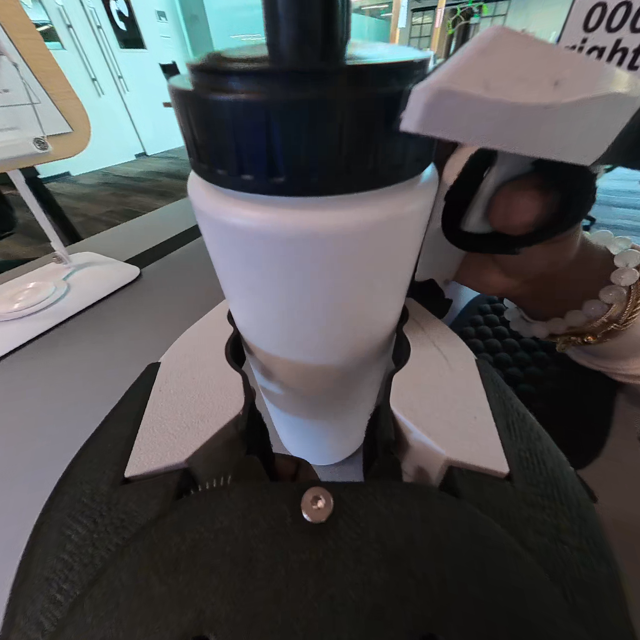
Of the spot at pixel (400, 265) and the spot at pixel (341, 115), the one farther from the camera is the spot at pixel (400, 265).
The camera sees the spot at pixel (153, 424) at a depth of 6.8cm.
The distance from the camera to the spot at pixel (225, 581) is 4.1cm.
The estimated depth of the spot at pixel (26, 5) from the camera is 281.3cm.
